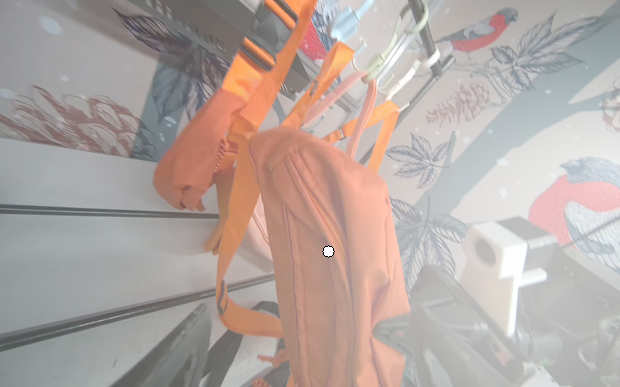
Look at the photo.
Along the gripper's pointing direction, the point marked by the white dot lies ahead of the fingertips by 0.073m.
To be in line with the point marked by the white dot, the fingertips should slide 0.016m to the right.
